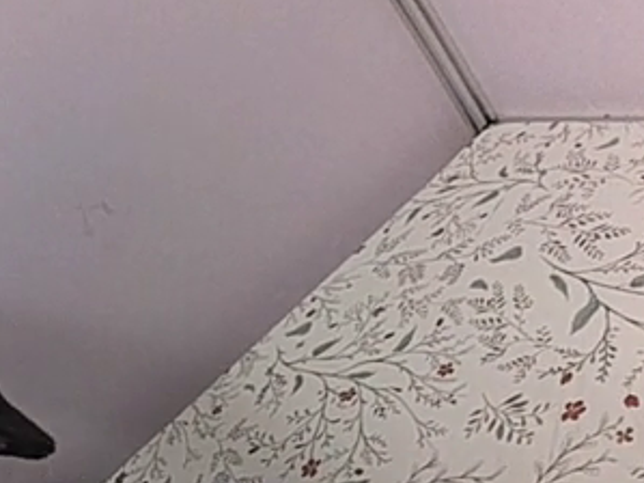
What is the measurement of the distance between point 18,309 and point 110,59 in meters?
0.276

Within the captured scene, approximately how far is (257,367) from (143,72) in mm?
328

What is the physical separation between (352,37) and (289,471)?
521 millimetres

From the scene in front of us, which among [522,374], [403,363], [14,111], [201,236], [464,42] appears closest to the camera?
[522,374]

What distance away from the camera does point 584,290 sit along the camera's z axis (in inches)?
20.73

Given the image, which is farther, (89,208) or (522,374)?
(89,208)

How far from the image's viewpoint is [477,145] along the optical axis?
2.803ft

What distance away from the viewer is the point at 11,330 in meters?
0.701

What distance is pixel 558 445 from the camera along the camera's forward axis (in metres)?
0.420

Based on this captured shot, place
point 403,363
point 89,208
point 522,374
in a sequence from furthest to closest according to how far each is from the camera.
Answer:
point 89,208
point 403,363
point 522,374

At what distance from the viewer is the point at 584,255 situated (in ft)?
1.841

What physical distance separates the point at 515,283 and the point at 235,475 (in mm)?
279

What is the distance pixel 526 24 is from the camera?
0.756 metres

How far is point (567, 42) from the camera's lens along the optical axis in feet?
2.380

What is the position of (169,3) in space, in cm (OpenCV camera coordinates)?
(-15.6, -25.7, 74.9)

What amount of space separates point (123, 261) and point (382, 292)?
27.1 cm

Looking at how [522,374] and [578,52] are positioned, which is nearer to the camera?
[522,374]

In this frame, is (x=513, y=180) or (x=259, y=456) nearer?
(x=259, y=456)

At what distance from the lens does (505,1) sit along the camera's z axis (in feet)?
2.481

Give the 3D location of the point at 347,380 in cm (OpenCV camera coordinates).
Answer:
(2.2, 11.6, 61.1)

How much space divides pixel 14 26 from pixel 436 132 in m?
0.516

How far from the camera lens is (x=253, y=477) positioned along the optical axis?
56.7cm

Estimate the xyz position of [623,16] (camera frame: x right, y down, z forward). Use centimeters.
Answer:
(28.6, -21.5, 63.8)
